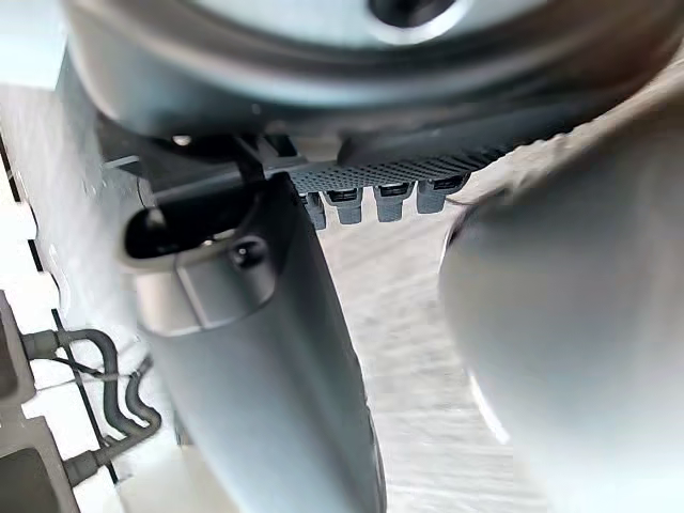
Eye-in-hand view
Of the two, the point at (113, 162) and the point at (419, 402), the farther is the point at (419, 402).
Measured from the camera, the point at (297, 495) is 2.4 in away.
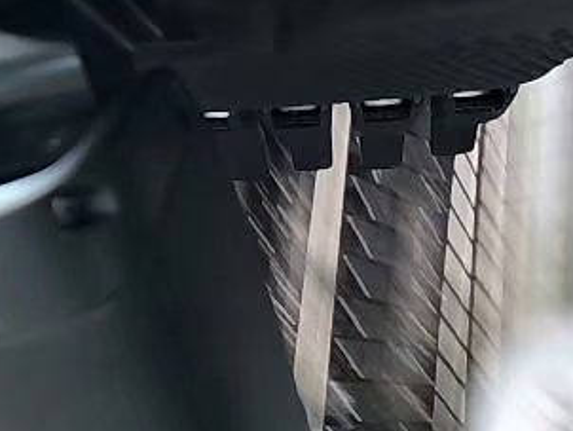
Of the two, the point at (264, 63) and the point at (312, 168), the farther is the point at (312, 168).
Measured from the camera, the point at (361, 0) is 2.1 in away.
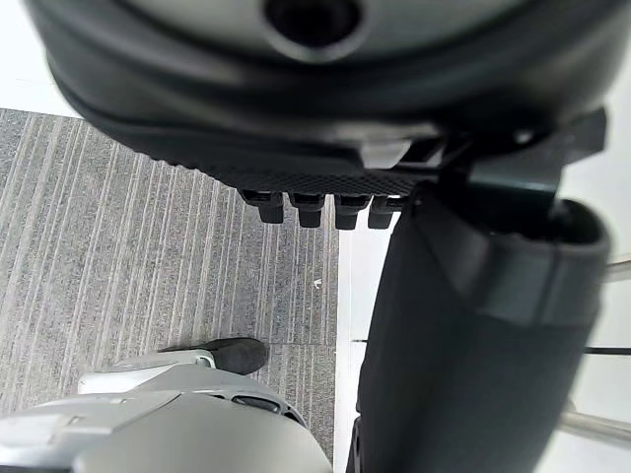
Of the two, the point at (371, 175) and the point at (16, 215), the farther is the point at (16, 215).
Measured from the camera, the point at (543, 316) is 1.6 in away.
